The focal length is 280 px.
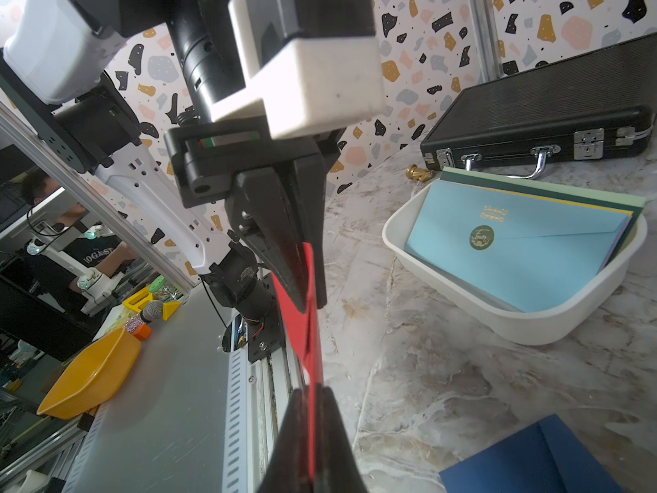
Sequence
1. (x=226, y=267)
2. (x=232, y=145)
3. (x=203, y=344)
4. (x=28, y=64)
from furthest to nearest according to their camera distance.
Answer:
(x=203, y=344) > (x=226, y=267) > (x=28, y=64) > (x=232, y=145)

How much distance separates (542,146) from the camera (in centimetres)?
42.2

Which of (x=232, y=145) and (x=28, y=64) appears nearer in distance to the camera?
(x=232, y=145)

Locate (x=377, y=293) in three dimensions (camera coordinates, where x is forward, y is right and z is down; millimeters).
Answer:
(432, 74, 68)

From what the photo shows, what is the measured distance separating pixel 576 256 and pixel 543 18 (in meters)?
0.60

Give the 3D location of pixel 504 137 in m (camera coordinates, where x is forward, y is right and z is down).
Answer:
(0.448, 0.274, -0.160)

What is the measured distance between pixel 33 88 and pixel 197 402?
45.2cm

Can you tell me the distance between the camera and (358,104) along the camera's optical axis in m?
0.09

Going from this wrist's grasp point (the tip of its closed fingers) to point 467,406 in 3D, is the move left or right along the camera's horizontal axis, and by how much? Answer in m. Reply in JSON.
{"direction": "right", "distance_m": 0.139}

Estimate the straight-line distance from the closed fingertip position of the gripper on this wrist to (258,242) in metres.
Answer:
0.09

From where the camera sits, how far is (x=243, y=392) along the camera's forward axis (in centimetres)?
42.4

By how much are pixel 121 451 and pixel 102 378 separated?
0.597 ft

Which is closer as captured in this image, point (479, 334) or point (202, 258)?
point (479, 334)

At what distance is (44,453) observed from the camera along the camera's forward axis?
562mm

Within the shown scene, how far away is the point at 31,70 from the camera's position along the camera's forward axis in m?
0.25

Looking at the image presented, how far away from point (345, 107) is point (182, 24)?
0.15m

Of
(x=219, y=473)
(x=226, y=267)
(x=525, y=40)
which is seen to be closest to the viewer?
(x=219, y=473)

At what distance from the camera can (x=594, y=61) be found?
446 millimetres

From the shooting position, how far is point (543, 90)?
46.2cm

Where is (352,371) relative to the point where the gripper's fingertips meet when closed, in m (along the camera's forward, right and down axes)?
(0.266, 0.035, 0.101)

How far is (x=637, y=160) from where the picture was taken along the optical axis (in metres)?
0.37

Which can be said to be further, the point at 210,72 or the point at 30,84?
the point at 30,84

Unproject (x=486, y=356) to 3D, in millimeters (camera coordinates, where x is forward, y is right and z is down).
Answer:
(297, 163, 107)

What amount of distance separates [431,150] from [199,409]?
1.965 feet

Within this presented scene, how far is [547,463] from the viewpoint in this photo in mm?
225

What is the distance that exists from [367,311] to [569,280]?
0.758 feet

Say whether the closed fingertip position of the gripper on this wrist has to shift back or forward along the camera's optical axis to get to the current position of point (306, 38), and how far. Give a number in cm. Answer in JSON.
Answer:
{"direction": "back", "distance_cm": 2.5}
